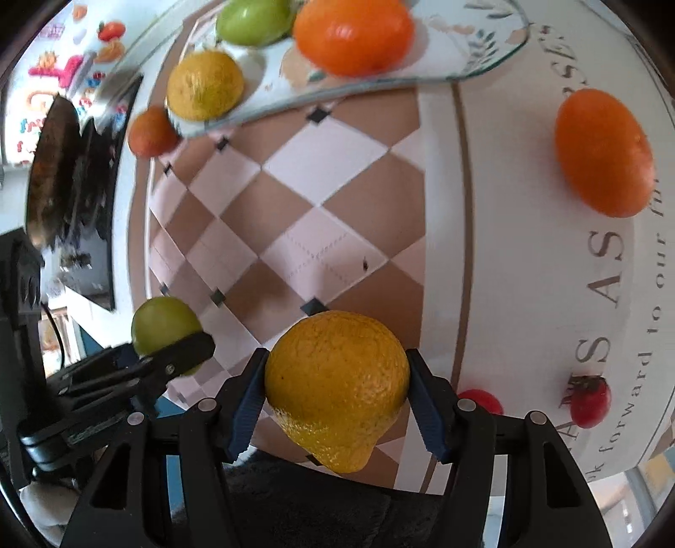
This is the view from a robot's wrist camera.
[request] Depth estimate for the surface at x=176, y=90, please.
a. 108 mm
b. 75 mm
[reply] a
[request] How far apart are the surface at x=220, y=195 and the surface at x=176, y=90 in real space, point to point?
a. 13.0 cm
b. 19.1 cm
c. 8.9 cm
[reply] c
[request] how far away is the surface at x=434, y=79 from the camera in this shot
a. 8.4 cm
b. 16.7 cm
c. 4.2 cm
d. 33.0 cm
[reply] a
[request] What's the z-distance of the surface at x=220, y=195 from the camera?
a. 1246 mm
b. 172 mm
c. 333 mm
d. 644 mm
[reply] b
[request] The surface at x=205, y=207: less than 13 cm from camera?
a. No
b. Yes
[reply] a
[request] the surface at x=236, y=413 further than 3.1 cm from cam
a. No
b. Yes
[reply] b
